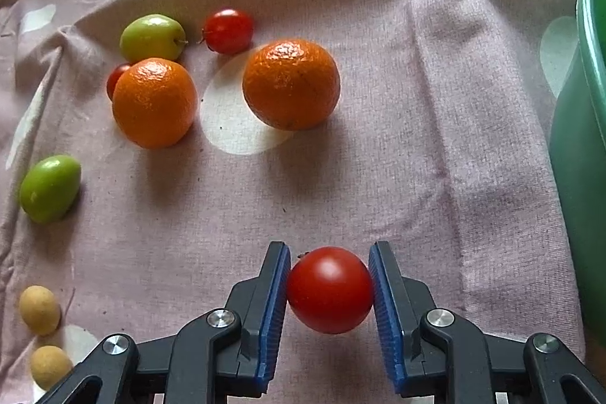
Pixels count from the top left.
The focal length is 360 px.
The photo places the small orange near (292, 76) at a depth of 5 in.
